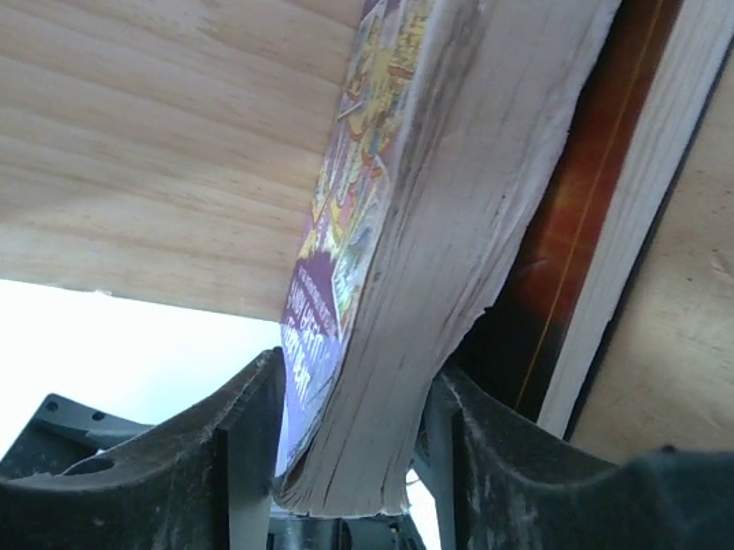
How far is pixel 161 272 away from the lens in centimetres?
22.3

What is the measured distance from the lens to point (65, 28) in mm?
189

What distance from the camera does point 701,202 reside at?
101 mm

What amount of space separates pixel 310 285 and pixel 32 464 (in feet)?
0.951

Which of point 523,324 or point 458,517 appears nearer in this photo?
point 458,517

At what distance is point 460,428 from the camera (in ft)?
0.300

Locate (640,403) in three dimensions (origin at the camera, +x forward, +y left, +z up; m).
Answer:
(0.105, -0.055, -0.026)

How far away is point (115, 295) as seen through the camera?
0.220 meters

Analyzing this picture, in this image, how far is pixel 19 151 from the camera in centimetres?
19.4

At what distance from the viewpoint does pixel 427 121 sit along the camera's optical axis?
4.23 inches

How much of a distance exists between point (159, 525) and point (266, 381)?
0.061m

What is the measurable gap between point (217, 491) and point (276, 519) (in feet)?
1.548

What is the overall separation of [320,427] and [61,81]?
0.519 ft

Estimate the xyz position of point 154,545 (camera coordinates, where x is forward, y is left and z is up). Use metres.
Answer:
(0.064, 0.026, -0.033)

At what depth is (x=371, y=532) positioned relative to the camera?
0.546 m

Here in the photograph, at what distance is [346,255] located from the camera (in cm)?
13.9

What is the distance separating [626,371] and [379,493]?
0.220ft

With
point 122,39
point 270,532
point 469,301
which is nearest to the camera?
point 469,301

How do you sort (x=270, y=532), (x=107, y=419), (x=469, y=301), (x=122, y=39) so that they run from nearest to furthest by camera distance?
1. (x=469, y=301)
2. (x=122, y=39)
3. (x=107, y=419)
4. (x=270, y=532)

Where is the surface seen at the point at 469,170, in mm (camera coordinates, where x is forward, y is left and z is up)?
(111, -21, 21)

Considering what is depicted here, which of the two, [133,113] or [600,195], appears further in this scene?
[133,113]

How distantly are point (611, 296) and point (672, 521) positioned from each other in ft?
0.287
